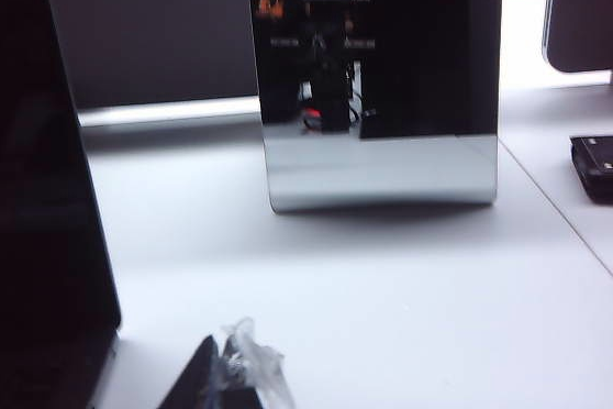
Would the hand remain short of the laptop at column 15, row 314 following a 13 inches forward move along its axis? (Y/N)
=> N
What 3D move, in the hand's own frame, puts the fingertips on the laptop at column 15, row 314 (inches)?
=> 6.1 inches to the left, 7.0 inches down, 5.9 inches forward
